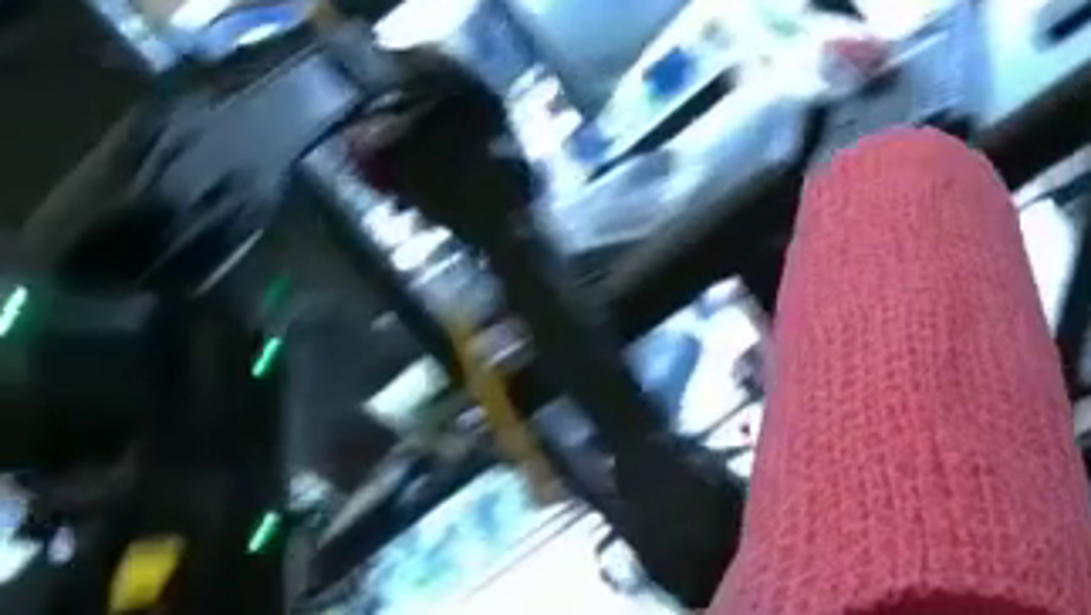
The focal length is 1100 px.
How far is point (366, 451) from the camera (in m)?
2.507
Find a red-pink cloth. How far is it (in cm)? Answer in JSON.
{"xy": [917, 532], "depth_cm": 9.5}
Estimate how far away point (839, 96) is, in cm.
116.4
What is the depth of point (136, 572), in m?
0.333
